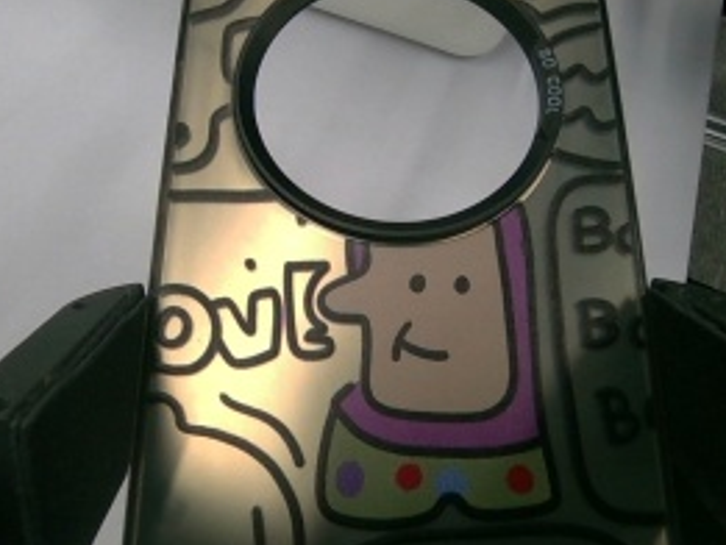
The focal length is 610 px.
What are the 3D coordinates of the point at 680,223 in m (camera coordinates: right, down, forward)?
(0.135, -0.021, 0.265)

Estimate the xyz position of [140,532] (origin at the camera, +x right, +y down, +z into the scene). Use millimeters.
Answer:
(-29, 34, 77)

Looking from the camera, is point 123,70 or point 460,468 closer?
point 460,468

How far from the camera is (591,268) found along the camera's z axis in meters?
0.091

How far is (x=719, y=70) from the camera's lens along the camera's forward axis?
1.340 m

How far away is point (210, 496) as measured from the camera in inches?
3.07

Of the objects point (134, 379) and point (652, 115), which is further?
point (652, 115)

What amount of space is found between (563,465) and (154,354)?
5.8 cm

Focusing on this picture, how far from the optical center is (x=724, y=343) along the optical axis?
0.233 ft

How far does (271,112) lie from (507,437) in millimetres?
215

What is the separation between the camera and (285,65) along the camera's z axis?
28.1 centimetres

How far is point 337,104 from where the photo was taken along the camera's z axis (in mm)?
273

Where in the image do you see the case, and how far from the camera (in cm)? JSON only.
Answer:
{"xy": [410, 362], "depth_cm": 8.4}

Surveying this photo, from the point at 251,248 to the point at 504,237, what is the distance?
0.124 feet

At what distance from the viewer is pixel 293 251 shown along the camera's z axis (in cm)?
8.9

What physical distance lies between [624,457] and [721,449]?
12 millimetres

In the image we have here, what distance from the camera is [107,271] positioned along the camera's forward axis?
0.217 m

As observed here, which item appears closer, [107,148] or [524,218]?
[524,218]
